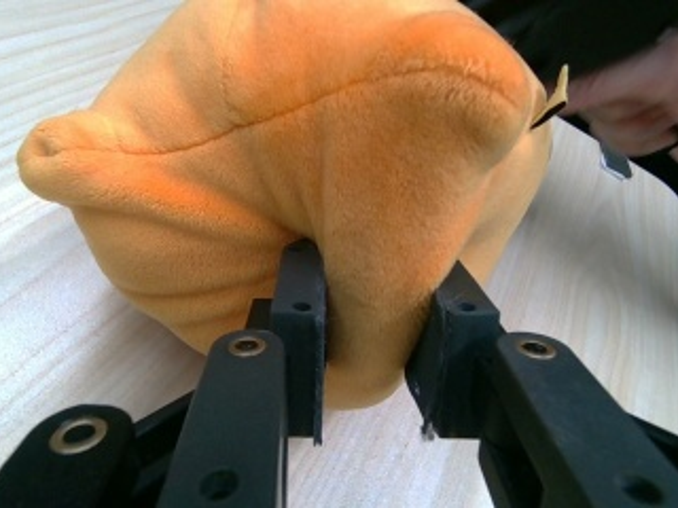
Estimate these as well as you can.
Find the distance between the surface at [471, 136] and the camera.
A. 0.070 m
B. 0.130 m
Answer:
A
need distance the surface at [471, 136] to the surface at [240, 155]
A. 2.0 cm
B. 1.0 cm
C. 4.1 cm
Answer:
C
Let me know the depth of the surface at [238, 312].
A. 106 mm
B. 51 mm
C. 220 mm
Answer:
A
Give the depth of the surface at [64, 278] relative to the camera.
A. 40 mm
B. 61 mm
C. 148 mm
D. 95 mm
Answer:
C
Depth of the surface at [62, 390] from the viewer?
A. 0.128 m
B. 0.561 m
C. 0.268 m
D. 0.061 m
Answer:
A
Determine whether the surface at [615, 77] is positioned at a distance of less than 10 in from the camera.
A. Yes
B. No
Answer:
A
